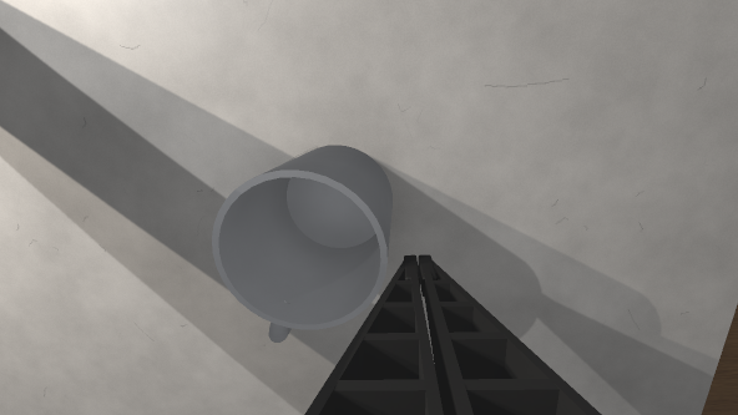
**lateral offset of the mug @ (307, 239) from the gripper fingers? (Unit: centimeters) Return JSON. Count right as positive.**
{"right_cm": -7}

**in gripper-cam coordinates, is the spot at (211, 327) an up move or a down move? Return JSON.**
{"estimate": "down"}

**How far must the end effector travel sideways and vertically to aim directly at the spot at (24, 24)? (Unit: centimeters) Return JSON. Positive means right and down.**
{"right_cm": -24, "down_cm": -13}

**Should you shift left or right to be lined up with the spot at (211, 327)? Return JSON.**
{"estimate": "left"}

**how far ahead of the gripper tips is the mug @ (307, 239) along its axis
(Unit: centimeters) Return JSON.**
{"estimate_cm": 6}

